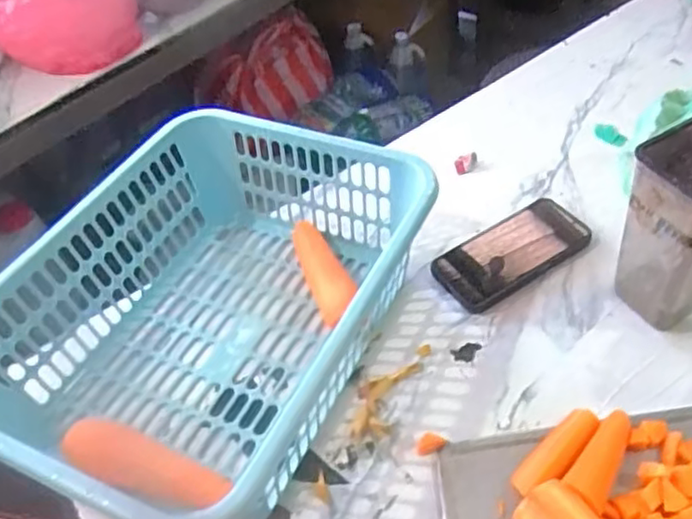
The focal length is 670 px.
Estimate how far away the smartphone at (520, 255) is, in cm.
72.3
